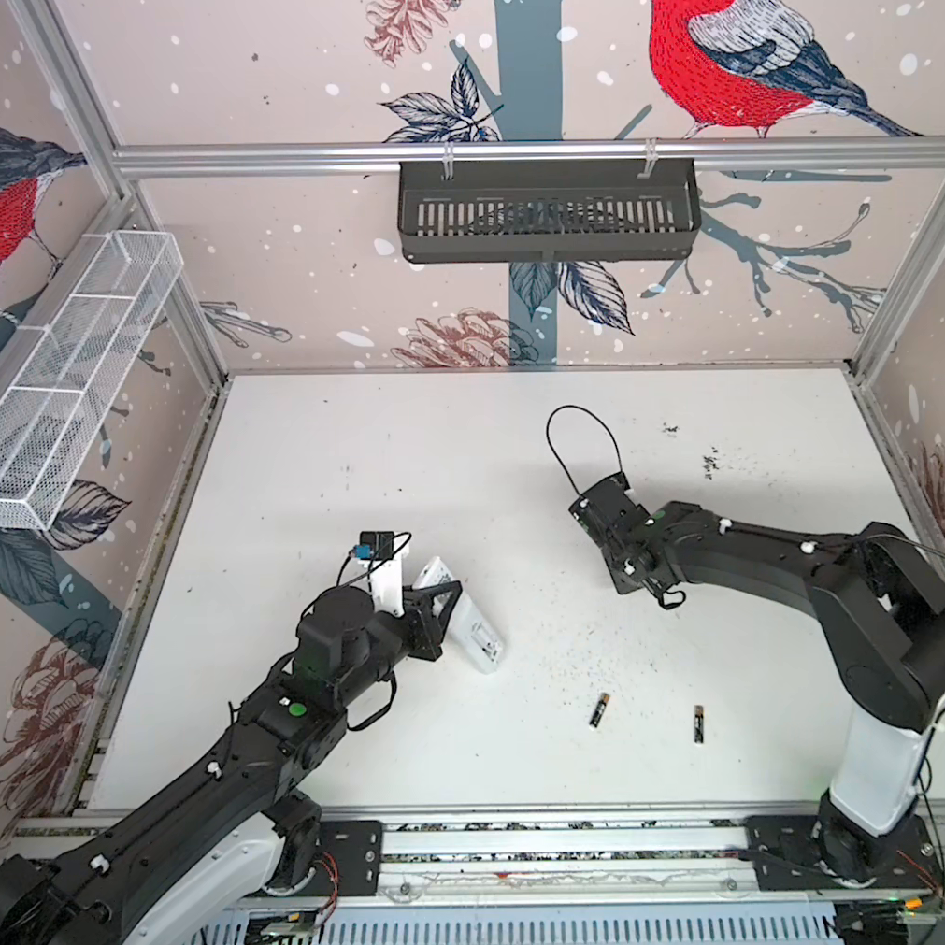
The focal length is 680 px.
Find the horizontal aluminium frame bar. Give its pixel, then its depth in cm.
(438, 153), 93.5 cm
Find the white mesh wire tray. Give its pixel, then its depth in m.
(67, 373), 0.818 m
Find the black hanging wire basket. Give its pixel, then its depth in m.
(454, 212), 0.979 m
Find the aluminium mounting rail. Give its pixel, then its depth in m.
(577, 854), 0.759 m
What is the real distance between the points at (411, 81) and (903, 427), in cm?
96.4
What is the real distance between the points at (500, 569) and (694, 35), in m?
0.764
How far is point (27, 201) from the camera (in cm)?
83.3
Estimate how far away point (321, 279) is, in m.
1.154
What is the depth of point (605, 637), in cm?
92.1
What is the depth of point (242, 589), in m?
0.978
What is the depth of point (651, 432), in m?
1.146
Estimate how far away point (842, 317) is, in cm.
121.6
